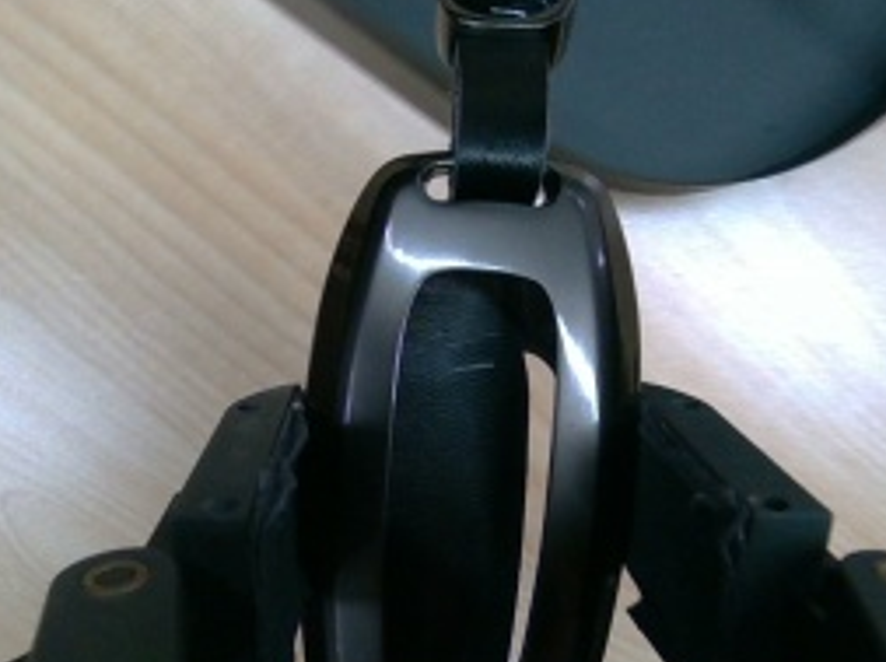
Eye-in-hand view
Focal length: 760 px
What is the real-world size of the black strap at its longest? Measure in meters.
Answer: 0.017 m
gripper aperture needed for the black strap? Measure in meters.
Answer: 0.010 m
Depth of the black strap from the viewer?
[a] 0.084 m
[b] 0.020 m
[c] 0.010 m
[d] 0.041 m
Answer: a
